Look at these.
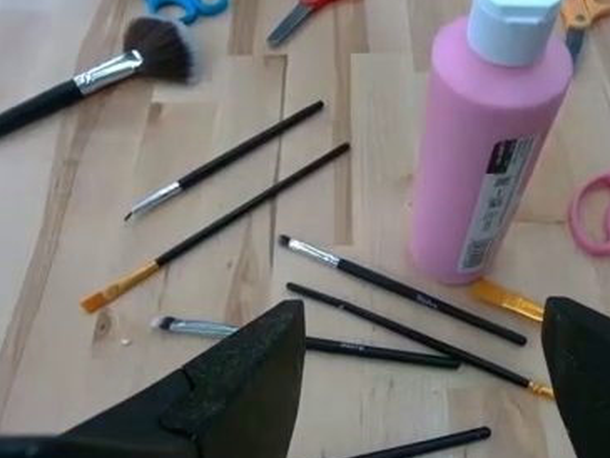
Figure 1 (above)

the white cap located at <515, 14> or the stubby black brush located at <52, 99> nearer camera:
The white cap
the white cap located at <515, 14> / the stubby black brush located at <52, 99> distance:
31.1 cm
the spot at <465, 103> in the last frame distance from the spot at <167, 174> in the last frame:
21.2 cm
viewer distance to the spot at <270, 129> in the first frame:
34.5 cm
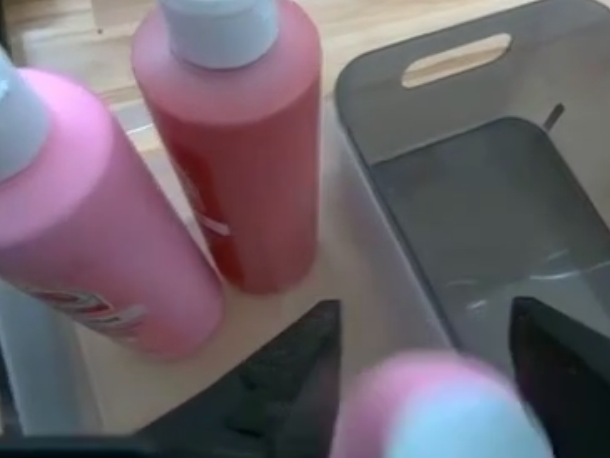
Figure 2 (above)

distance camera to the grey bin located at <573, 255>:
26.6 cm
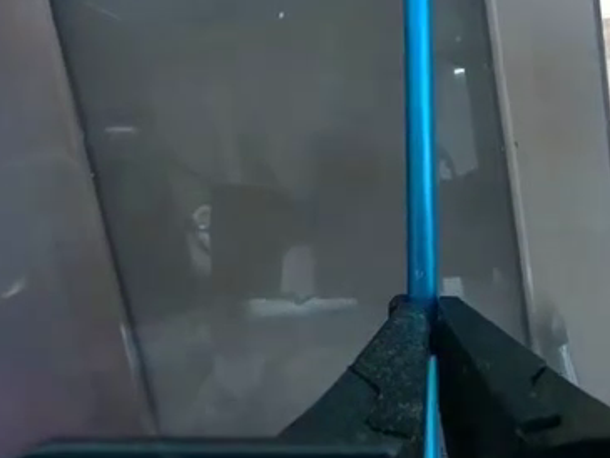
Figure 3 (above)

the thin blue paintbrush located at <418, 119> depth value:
9.8 cm
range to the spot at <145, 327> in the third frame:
17.4 cm
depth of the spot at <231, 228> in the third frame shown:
16.6 cm
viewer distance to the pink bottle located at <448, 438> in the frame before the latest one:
8.3 cm
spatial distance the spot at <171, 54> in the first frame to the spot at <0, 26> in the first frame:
14.4 cm
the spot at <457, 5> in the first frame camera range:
40.0 cm
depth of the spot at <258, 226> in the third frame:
16.5 cm
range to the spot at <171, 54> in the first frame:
37.7 cm
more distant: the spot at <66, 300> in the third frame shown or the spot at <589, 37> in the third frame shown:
The spot at <66, 300> in the third frame shown
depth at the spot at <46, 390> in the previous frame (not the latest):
24.1 cm
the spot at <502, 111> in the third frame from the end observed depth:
17.3 cm
